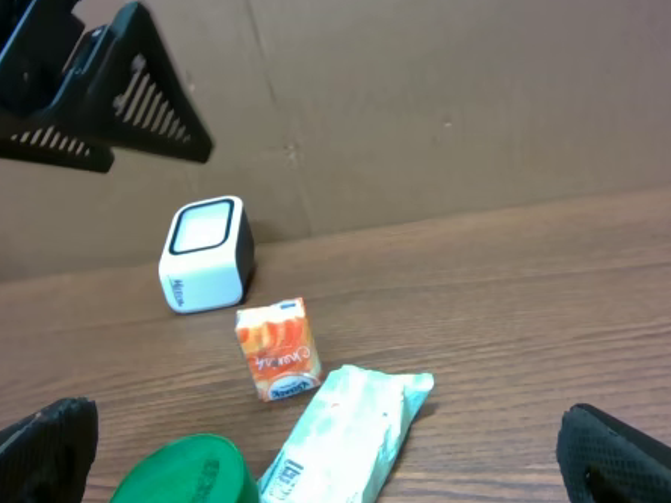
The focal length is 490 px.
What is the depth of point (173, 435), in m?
0.376
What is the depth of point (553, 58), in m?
0.518
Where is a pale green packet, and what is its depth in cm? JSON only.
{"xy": [325, 476], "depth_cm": 28.4}
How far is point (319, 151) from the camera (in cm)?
61.0
